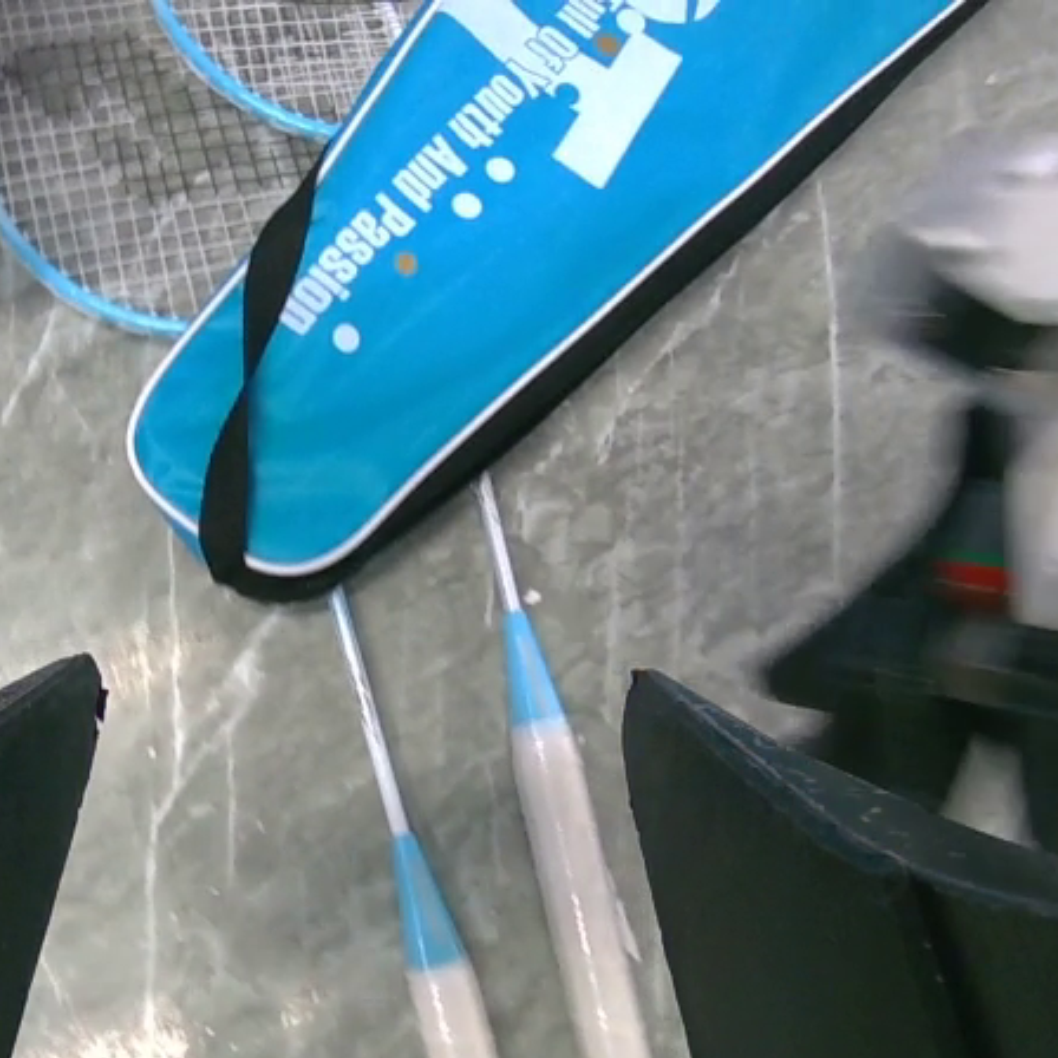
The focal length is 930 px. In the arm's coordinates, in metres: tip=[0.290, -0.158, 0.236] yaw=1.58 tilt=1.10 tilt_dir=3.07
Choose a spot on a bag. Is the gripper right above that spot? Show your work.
Bag: at (544, 164)
Where the gripper would land: (294, 737)
Gap right in the picture ≈ 0.092 m
Gap up in the picture ≈ 0.234 m
Picture right, in the arm's axes = (cos(yaw), sin(yaw)) = (cos(1.58), sin(1.58)) = (-0.009, 1.000)
Picture up, in the arm's axes = (-sin(yaw), cos(yaw)) = (-1.000, -0.009)
Move = gap right × picture right + gap up × picture up = 0.092 × (-0.009, 1.000) + 0.234 × (-1.000, -0.009) = (-0.235, 0.090) m
New position = tip + move = (0.290, -0.158) + (-0.235, 0.090) = (0.055, -0.068) m
Distance to move = √((-0.235)² + 0.090²) = 0.252 m
Lined up (within 0.02 m)? 0.252 ≥ 0.02, so no
